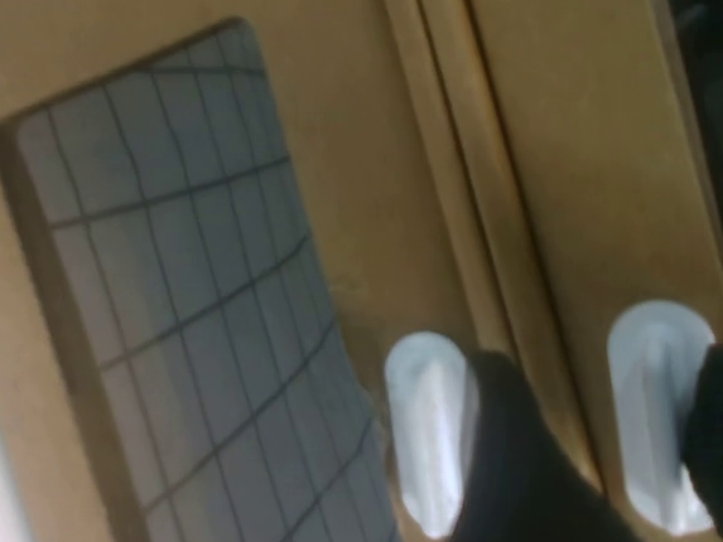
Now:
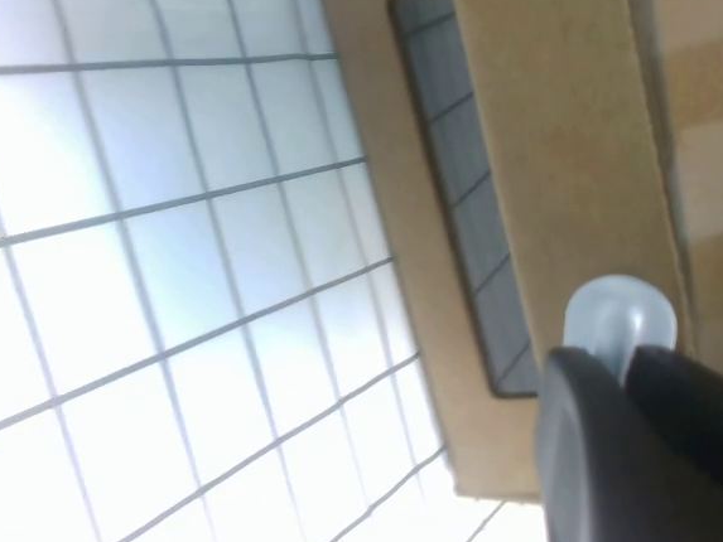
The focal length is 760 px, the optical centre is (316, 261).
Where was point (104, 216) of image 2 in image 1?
out of view
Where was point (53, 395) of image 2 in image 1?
out of view
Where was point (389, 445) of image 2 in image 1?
out of view
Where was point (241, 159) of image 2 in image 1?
out of view
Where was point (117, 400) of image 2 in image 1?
out of view
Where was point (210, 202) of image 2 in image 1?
out of view
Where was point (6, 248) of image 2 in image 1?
out of view
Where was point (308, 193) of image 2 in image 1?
out of view
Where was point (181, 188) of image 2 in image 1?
out of view
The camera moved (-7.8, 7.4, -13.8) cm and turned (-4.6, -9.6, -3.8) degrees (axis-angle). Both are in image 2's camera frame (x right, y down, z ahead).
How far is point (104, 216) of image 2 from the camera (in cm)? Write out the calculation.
Same point in image 1: out of view, so can't triangulate
Estimated depth ≈ 24.6 cm
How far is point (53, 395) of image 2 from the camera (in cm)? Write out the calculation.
Same point in image 1: out of view, so can't triangulate
Estimated depth ≈ 22.5 cm
